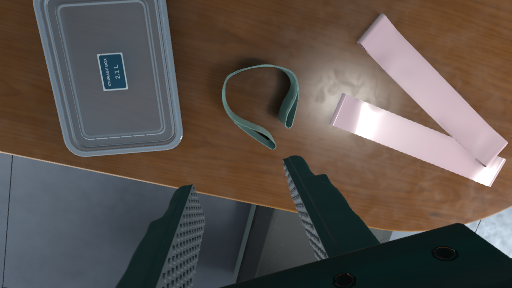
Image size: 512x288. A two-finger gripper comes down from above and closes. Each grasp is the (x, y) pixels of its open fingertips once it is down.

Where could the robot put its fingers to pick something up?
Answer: [[277, 96], [303, 92]]

